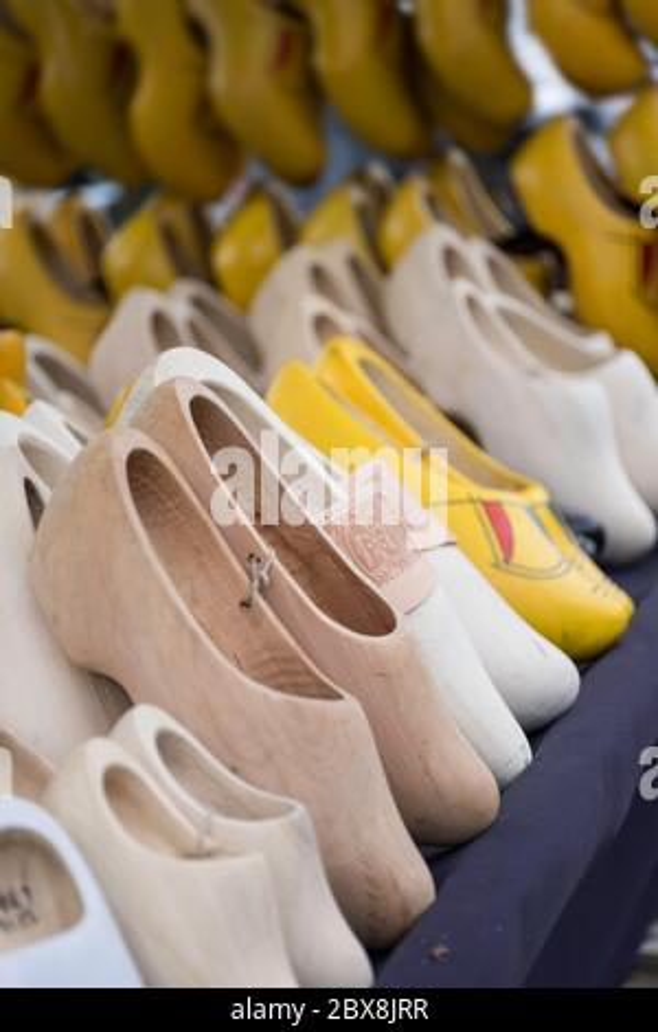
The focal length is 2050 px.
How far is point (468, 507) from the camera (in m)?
1.521
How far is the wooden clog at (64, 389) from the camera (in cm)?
191.4
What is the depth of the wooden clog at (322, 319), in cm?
195.8
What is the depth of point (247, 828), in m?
0.973
